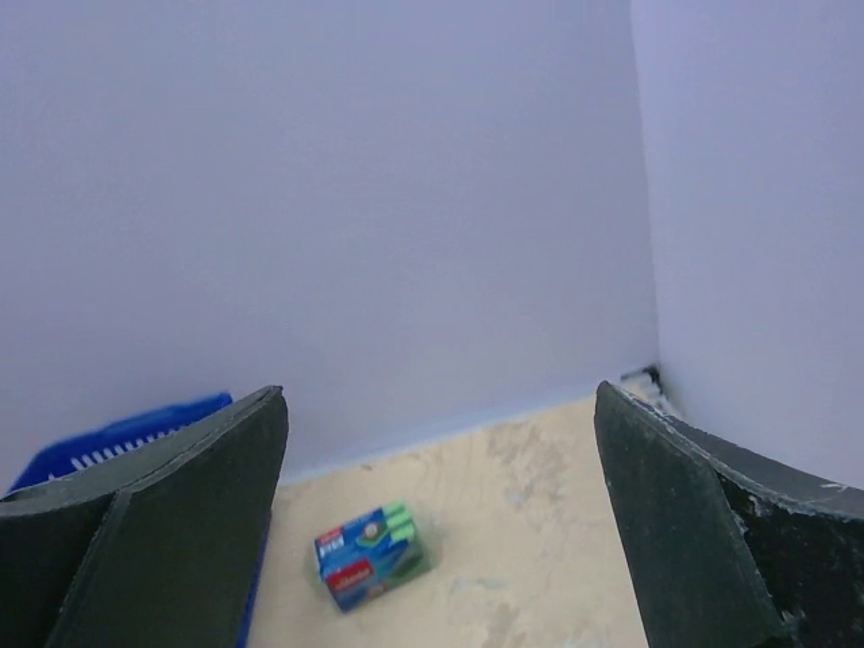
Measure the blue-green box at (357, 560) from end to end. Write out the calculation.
Physical size ≈ 11.9 cm
Edges: (320, 580), (416, 530)
Size in pixels = sqrt((416 - 320)^2 + (580 - 530)^2) = 108 px
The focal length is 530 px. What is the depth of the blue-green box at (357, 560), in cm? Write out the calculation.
Depth = focal length * physical size / size in pixels = 530 * 11.9 / 108 = 58.4 cm
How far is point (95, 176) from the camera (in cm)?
62.5
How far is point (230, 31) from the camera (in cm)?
57.0
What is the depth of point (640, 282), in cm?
77.3
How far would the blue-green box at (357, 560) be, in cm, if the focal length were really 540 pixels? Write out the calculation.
Depth = focal length * physical size / size in pixels = 540 * 11.9 / 108 = 59.5 cm
